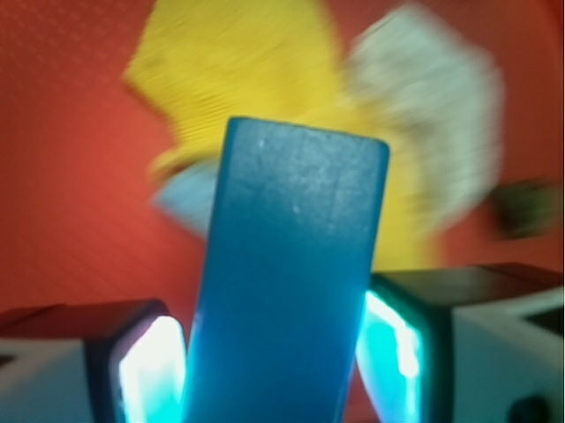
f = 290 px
<question>If I'm looking through this camera, how far away is pixel x=550, y=259?</question>
<answer>I'd estimate 15.9 centimeters.</answer>
<question>what is distance of pixel x=357, y=14 to the camera</question>
<answer>Roughly 13.4 centimeters from the viewpoint.</answer>
<question>From the camera's point of view, which is nearer: pixel x=491, y=201 or pixel x=146, y=85?</question>
<answer>That's pixel x=146, y=85.</answer>
<question>I'd like the distance from the camera to pixel x=297, y=76.</question>
<answer>13.2 centimeters from the camera.</answer>
<question>What's the range from the camera to pixel x=108, y=274?</question>
<answer>13.6 centimeters.</answer>
<question>Guess how far pixel x=516, y=51 is from the lens.</question>
<answer>14.8 centimeters or so.</answer>
<question>How far is pixel x=516, y=51 to pixel x=297, y=76?</question>
<answer>~13.3 centimeters</answer>
